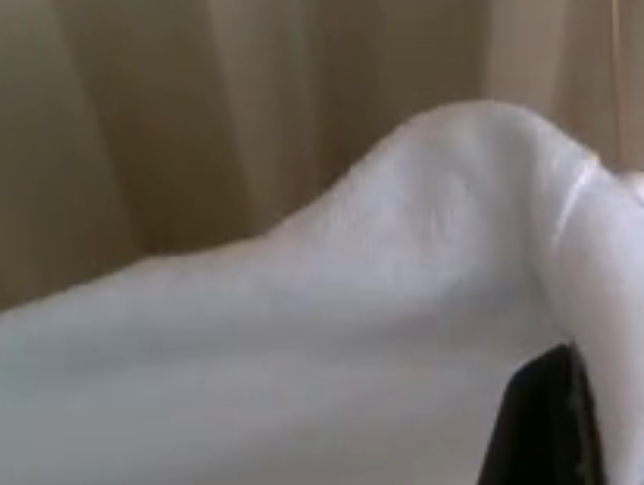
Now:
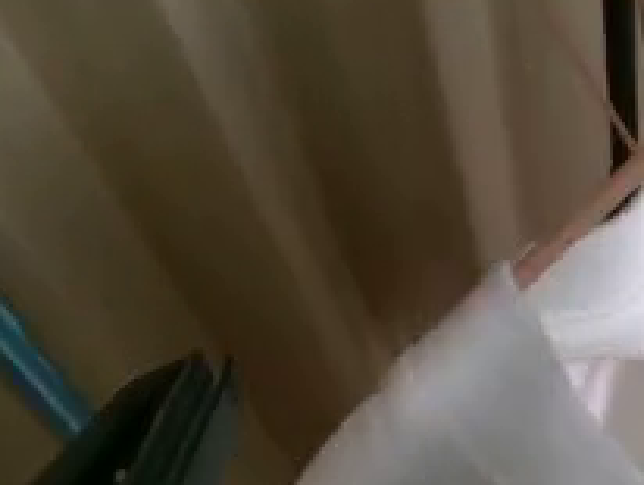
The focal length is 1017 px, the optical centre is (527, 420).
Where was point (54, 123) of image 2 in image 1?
[47, 44]
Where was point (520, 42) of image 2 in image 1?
[578, 115]
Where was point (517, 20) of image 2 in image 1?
[581, 92]
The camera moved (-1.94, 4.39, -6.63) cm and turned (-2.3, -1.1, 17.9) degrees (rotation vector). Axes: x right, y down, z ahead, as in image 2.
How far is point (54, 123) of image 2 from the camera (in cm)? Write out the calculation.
Same point in image 1: (47, 44)
Lens distortion: small
With the camera's turn undone = (47, 44) rotated by (2.3, 1.1, -17.9) degrees = (-34, 166)
Parallax in x = -34 - 54 = -88 px
Pixels from centre = -34 - 527 = -561 px
Depth = (focal length * move right - pixels from centre * move ahead) / parallax = (1017 * (-1.94) - (-561) * (-6.63)) / (-88) = (-1972.98 - 3719.43) / (-88) = -5692.41 / (-88) = 64.7 cm
